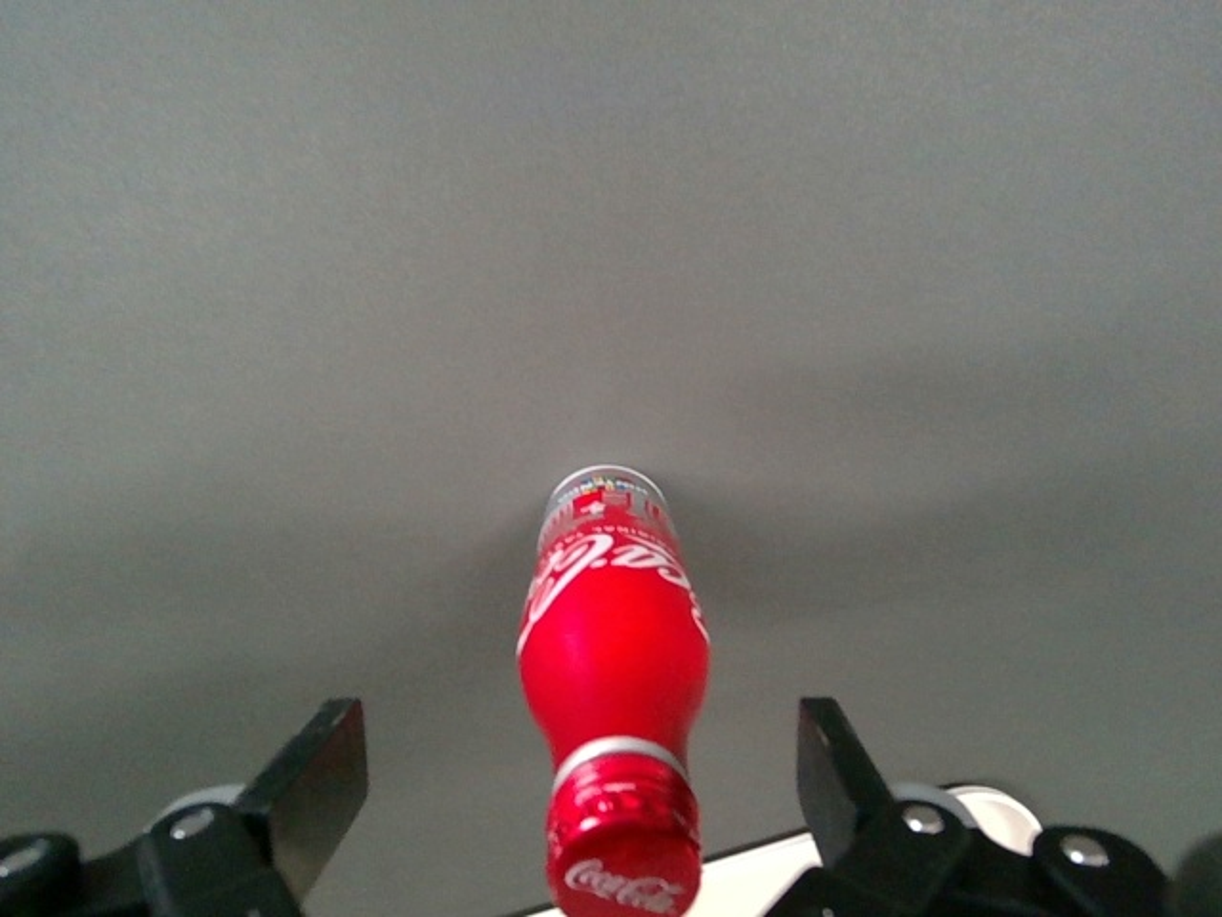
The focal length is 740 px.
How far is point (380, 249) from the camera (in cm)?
26.5
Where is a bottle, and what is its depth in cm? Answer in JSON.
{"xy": [613, 640], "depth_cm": 17.0}
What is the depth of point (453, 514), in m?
0.291
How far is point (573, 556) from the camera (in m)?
0.204
